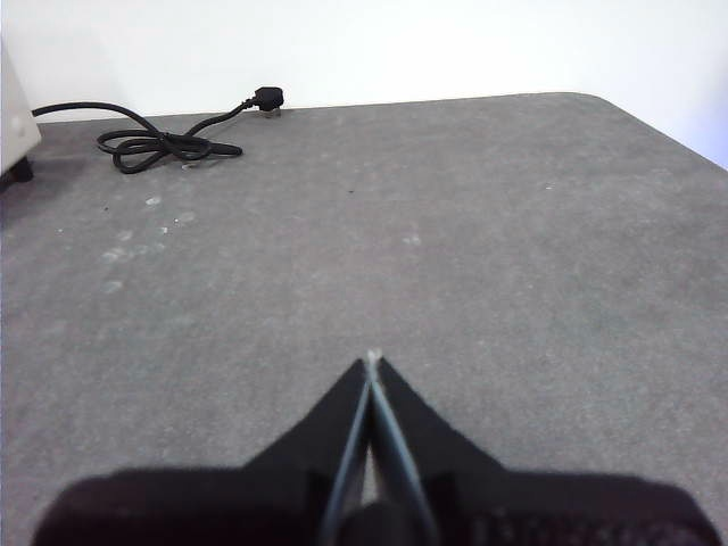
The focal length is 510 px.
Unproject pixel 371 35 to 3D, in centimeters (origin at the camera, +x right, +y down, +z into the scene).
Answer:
(-0.2, -31.3, 68.3)

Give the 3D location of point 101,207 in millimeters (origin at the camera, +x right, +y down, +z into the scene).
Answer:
(-248, -58, 471)

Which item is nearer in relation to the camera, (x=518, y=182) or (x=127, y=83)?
(x=518, y=182)

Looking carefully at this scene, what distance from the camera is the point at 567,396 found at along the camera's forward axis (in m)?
0.277

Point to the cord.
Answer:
(159, 142)

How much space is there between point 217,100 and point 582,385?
0.615 meters

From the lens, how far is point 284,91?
711 millimetres

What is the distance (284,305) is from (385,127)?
0.373 metres

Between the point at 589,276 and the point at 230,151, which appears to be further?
the point at 230,151

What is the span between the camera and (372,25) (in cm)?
67.6

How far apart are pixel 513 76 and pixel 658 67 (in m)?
0.214

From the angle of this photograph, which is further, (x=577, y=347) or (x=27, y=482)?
(x=577, y=347)

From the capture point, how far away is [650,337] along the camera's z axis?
31.5 cm

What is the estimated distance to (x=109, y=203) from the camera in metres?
0.480

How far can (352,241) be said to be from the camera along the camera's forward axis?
0.415 meters

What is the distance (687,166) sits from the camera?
526 millimetres

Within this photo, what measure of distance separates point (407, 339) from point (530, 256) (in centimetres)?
13.6

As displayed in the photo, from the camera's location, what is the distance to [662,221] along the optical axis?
17.05 inches
